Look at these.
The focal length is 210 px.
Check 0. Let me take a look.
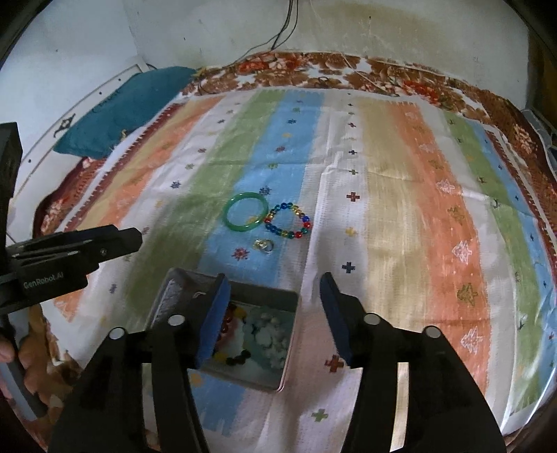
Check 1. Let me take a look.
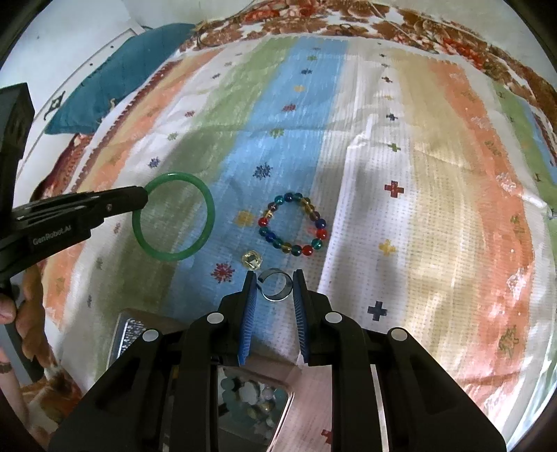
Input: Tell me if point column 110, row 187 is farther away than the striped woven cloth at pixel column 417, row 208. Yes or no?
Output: Yes
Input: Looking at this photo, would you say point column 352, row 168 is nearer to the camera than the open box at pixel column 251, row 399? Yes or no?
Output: No
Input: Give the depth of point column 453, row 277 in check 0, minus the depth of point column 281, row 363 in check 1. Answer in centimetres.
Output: 6.3 cm
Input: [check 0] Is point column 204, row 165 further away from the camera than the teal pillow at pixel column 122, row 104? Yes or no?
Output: No
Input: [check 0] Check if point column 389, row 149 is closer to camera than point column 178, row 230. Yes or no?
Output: No
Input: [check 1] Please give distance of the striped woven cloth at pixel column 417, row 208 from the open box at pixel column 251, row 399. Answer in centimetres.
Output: About 23.3 cm
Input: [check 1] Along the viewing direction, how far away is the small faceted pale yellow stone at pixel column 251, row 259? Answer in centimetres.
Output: About 19.6 cm
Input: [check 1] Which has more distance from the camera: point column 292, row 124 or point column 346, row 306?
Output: Point column 292, row 124
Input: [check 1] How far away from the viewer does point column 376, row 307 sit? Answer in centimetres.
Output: About 15.3 cm
